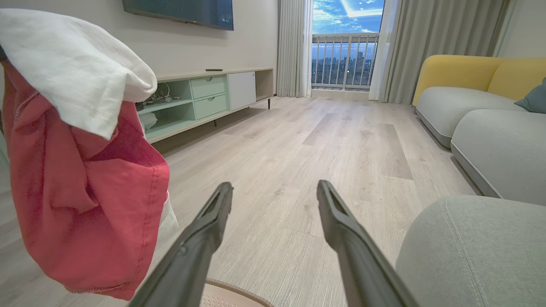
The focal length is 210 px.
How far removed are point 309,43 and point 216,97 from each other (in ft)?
8.181

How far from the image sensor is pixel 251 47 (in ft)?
9.486

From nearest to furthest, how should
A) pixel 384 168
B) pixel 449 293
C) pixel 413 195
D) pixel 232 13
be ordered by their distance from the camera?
pixel 449 293 < pixel 413 195 < pixel 384 168 < pixel 232 13

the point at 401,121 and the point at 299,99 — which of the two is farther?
the point at 299,99

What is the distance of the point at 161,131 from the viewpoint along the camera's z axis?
1.359 metres

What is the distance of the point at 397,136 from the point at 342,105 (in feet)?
4.457

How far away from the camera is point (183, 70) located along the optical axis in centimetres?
184.9

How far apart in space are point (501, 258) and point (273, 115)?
2.340 m

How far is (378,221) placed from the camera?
87.3cm

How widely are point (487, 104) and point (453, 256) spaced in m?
1.631

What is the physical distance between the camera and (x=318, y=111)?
2757mm

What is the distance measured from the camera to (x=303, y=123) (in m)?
2.210

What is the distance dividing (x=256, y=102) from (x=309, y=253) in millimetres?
1944

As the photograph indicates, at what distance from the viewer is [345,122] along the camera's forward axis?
224.8cm

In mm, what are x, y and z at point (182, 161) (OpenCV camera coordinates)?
(-586, 48, 1383)

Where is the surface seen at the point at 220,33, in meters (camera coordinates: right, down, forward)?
(-0.554, -1.283, 2.239)

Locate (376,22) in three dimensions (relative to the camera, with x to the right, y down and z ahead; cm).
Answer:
(164.9, -208.7, 331.7)

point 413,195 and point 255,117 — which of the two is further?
point 255,117

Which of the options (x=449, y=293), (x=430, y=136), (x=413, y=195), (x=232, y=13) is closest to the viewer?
(x=449, y=293)

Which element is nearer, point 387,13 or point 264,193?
point 264,193

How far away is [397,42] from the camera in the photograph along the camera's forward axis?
312.1 centimetres

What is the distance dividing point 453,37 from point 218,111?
3394 millimetres

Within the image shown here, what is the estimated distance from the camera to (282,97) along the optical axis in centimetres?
373.6
